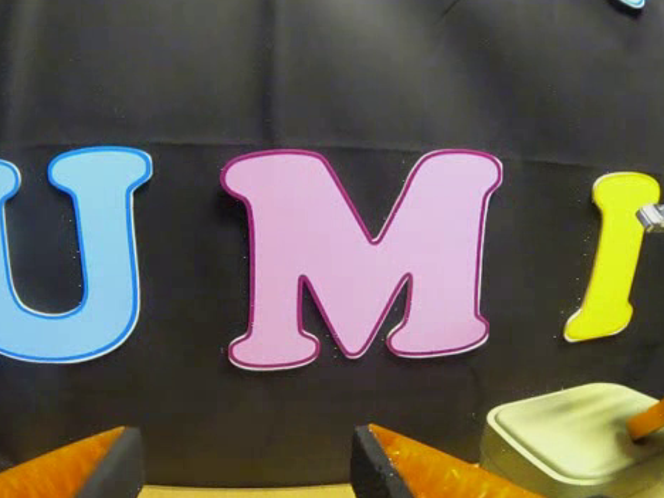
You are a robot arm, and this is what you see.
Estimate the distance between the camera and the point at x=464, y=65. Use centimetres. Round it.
55

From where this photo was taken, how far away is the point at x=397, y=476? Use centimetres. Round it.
11

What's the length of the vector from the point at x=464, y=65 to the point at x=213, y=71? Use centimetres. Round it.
33

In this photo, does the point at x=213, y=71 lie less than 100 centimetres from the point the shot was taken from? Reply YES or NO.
YES

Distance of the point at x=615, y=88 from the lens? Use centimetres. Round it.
60

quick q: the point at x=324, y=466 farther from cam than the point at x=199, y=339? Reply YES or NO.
YES

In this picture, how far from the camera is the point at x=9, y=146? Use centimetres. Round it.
44

